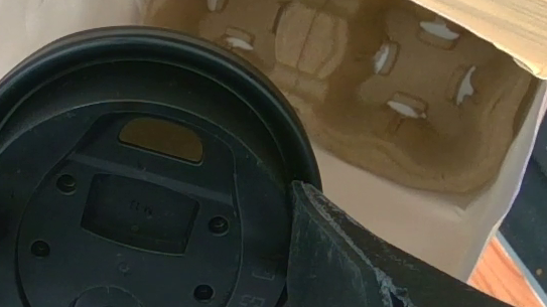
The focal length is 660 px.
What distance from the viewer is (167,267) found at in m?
0.141

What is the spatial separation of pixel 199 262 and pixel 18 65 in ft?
0.190

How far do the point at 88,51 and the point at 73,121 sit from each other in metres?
0.017

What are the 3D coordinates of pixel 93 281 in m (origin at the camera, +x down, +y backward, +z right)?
(0.028, -0.140, -0.039)

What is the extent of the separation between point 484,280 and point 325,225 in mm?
303

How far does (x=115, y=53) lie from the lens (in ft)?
0.449

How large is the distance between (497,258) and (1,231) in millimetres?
318

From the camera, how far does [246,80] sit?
0.141 metres

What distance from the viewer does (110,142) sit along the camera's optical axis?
0.133 meters

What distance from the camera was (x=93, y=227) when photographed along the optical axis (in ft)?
0.451

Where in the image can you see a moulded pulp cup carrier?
(335, 70)

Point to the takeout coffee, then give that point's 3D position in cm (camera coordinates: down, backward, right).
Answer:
[138,221], at (1.5, -13.9, -2.9)

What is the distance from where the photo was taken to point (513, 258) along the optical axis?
0.394 metres

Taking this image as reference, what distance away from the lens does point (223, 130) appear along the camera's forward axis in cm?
13.2

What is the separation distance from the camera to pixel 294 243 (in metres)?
0.136

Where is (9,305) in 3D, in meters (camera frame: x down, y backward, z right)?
(0.034, -0.139, -0.058)
